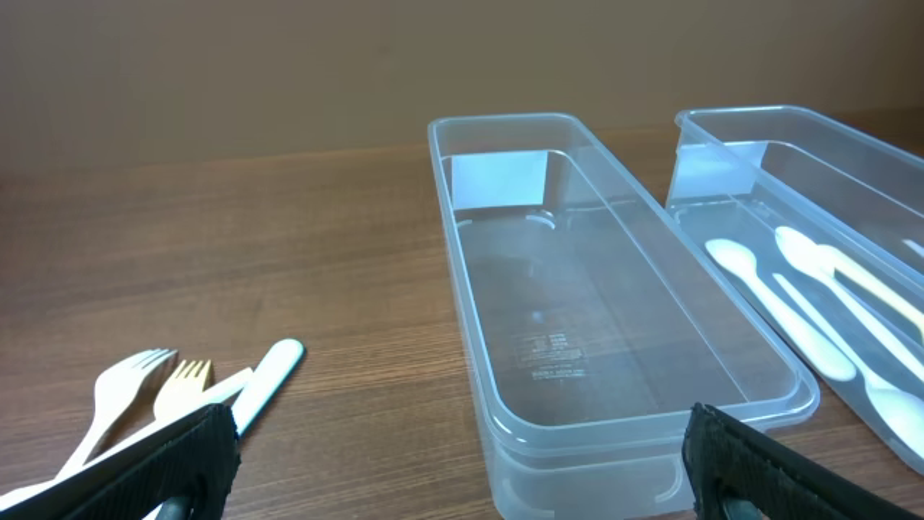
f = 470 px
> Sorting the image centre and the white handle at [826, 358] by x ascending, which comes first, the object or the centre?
the centre
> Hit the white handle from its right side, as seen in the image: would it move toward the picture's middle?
yes
